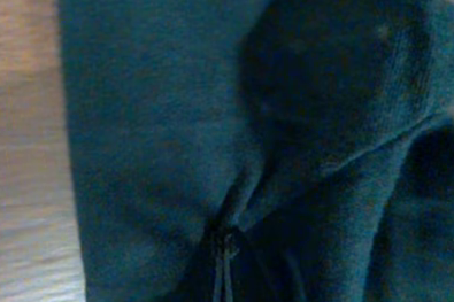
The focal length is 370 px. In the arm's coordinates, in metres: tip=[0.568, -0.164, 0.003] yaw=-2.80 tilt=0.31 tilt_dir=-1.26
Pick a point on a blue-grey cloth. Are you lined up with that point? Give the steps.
Blue-grey cloth: at (286, 196)
Spot straight below the gripper: (224, 230)
Gap right in the picture ≈ 0.018 m
Gap up in the picture ≈ 0.009 m
Picture right, in the arm's axes = (cos(yaw), sin(yaw)) = (cos(-2.80), sin(-2.80)) = (-0.942, -0.335)
Picture up, in the arm's axes = (-sin(yaw), cos(yaw)) = (0.335, -0.942)
Move = gap right · picture right + gap up · picture up = 0.018 · (-0.942, -0.335) + 0.009 · (0.335, -0.942) = (-0.014, -0.015) m
Target = tip + move = (0.568, -0.164) + (-0.014, -0.015) = (0.554, -0.179) m
Distance to move = √((-0.014)² + (-0.015)²) = 0.021 m
Lined up (within 0.02 m)? 0.021 ≥ 0.02, so no
